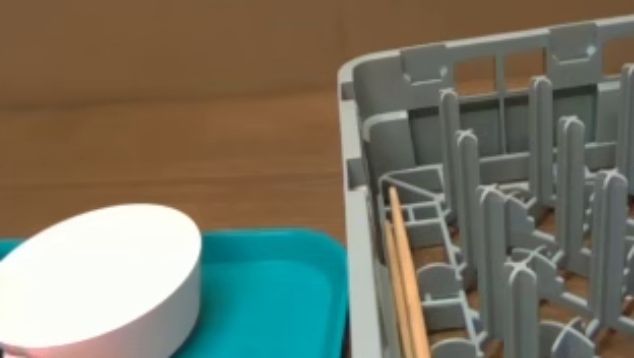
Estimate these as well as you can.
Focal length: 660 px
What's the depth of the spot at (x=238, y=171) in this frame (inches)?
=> Somewhere near 20.4in.
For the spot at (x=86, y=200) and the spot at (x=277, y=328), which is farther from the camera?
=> The spot at (x=86, y=200) is farther.
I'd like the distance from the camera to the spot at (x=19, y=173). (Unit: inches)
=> Looks like 22.9in.
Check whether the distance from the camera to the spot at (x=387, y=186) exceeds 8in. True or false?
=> True.
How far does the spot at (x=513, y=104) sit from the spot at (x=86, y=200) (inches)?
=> It's about 13.0in.
